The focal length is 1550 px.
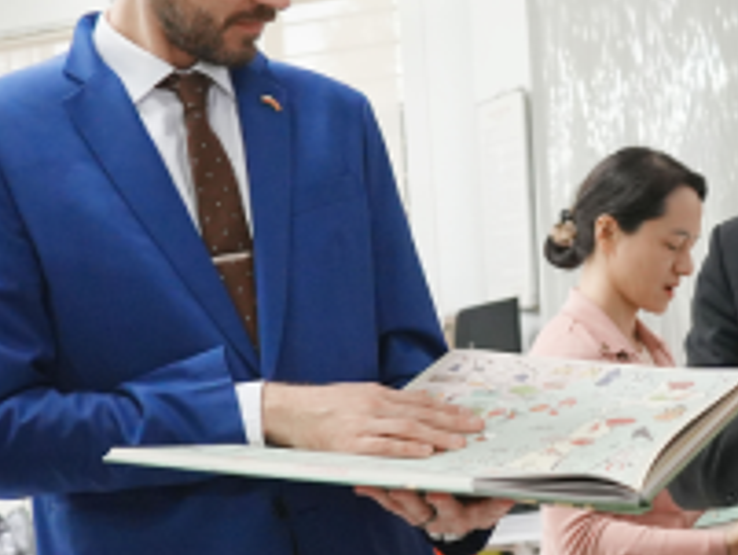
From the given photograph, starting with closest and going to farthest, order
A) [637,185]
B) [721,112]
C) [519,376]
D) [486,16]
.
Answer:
1. [519,376]
2. [637,185]
3. [721,112]
4. [486,16]

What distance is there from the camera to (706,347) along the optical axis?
174 cm

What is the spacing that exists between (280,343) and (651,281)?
4.15 feet

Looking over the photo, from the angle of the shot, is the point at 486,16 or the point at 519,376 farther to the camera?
the point at 486,16

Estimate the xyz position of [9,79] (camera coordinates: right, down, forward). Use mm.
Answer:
(-359, -201, 1632)

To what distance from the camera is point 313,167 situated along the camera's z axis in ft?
5.42

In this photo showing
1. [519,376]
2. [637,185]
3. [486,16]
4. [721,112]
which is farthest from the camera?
[486,16]

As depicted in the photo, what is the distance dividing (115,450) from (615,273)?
1510 mm

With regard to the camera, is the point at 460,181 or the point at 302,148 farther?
the point at 460,181

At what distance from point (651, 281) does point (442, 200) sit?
16.0 ft

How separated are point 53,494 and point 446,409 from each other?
418 millimetres

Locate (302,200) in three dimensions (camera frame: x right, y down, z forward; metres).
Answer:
(-0.07, -0.08, 1.63)

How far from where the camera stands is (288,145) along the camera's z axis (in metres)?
1.65

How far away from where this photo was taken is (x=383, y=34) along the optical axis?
7.89 metres

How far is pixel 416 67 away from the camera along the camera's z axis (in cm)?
771

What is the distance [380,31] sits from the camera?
790cm

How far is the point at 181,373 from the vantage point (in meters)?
1.50

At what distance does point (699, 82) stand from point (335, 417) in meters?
4.71

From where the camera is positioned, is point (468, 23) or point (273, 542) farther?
point (468, 23)

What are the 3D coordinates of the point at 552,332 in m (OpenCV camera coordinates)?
(0.33, 0.10, 2.72)

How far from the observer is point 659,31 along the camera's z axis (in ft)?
19.7

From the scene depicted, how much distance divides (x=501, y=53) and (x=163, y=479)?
19.1 ft

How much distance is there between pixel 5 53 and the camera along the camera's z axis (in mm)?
8900
